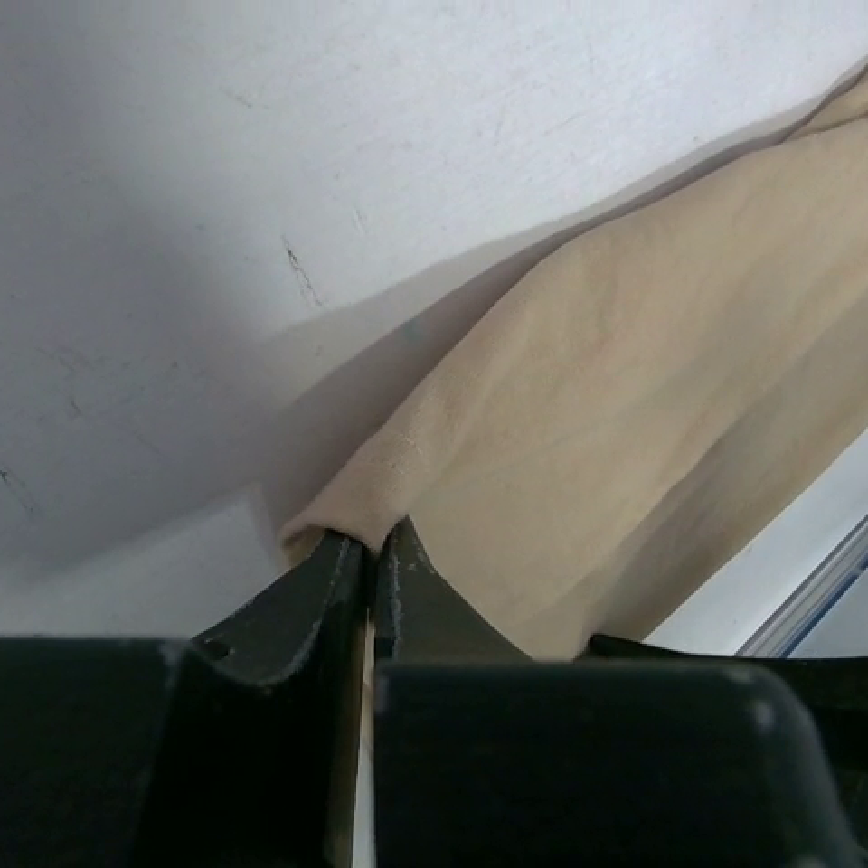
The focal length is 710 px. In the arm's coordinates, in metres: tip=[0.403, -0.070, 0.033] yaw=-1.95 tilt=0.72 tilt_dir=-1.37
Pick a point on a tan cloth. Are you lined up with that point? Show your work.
Tan cloth: at (684, 366)
Spot straight below the gripper: (329, 480)
Gap right in the picture ≈ 0.138 m
Gap up in the picture ≈ -0.006 m (as if seen from straight overhead; perspective puts the point's pixel above the landing spot)
Picture right, in the arm's axes = (cos(yaw), sin(yaw)) = (cos(-1.95), sin(-1.95)) = (-0.370, -0.929)
Picture up, in the arm's axes = (-sin(yaw), cos(yaw)) = (0.929, -0.370)
Move = gap right × picture right + gap up × picture up = 0.138 × (-0.370, -0.929) + (-0.006) × (0.929, -0.370) = (-0.057, -0.126) m
New position = tip + move = (0.403, -0.070) + (-0.057, -0.126) = (0.346, -0.196) m
Distance to move = √((-0.057)² + (-0.126)²) = 0.138 m
Lined up (within 0.02 m)? 0.138 ≥ 0.02, so no
